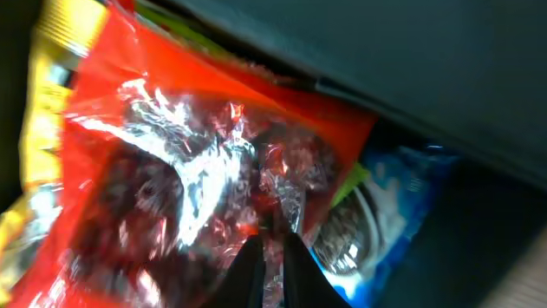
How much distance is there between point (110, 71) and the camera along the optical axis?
0.340ft

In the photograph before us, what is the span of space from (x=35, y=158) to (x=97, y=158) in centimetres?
4.4

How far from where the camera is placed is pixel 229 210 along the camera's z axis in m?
0.103

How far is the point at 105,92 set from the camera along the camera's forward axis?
104 millimetres

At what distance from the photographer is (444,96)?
0.295 ft

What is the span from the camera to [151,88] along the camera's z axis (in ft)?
0.336

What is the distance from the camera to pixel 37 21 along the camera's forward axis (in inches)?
4.48

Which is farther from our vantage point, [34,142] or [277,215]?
[34,142]

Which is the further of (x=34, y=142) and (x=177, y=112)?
(x=34, y=142)

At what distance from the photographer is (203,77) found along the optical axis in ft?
0.329

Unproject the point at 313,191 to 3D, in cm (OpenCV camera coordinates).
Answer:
(1.5, 1.4, 10.3)

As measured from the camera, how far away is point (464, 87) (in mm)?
90

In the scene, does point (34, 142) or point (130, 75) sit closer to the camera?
point (130, 75)

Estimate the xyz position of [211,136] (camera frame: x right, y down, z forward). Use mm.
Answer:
(-23, -6, 102)

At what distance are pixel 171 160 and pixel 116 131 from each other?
24mm

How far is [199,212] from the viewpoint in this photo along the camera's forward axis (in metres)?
0.104

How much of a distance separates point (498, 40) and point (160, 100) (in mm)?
117

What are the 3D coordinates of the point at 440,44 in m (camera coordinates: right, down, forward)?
(0.055, -0.036, 0.093)

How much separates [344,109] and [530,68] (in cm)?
5.8

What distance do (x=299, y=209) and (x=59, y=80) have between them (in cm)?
11.6

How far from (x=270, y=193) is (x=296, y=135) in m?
0.023
